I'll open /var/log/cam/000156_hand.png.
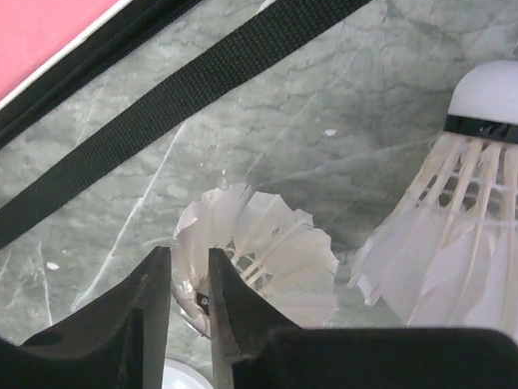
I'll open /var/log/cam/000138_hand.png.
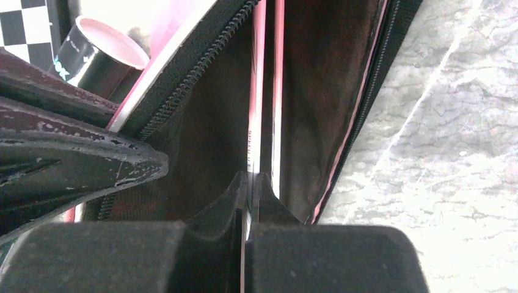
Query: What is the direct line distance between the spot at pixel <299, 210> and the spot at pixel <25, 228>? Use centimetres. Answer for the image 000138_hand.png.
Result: 19.2 centimetres
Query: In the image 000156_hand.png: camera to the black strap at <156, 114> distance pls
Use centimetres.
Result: 18.4 centimetres
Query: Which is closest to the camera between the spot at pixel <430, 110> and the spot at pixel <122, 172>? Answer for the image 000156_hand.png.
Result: the spot at pixel <430, 110>
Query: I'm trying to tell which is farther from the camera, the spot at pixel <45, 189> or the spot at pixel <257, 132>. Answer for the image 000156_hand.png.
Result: the spot at pixel <45, 189>
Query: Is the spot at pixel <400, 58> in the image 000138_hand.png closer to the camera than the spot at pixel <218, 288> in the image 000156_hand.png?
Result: no
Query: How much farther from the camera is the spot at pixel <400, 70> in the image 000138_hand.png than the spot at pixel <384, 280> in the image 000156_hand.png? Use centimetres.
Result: 6.7 centimetres
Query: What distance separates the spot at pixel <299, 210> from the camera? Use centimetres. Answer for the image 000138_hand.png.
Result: 23.7 centimetres
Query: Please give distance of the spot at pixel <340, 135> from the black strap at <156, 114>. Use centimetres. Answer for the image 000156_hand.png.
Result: 7.7 centimetres
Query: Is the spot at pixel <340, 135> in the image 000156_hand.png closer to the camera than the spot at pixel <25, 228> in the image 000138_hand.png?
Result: no
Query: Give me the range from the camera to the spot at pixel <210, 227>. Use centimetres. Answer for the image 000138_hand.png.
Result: 7.4 centimetres
